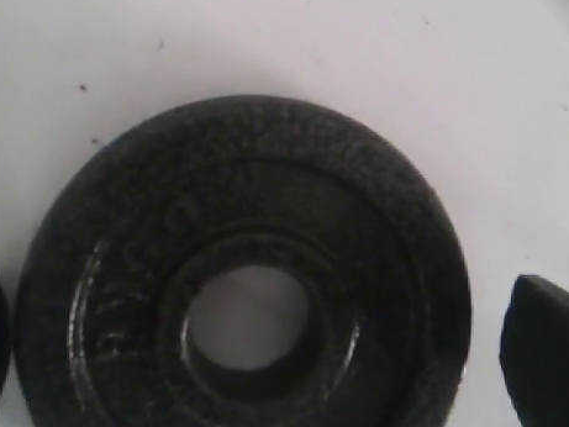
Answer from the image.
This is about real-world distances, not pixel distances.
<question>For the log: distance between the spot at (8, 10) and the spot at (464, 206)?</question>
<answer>11.1 cm</answer>
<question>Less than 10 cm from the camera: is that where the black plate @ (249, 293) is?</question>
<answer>No</answer>
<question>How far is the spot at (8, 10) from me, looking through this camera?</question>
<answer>12.2 cm</answer>
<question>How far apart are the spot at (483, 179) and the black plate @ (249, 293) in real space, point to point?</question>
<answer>6.1 cm</answer>
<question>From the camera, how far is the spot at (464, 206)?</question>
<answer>14.7 cm</answer>
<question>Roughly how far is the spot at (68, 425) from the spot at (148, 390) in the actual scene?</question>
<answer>1.5 cm</answer>
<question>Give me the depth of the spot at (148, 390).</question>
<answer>11.9 cm</answer>
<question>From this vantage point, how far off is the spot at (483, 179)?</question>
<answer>14.7 cm</answer>
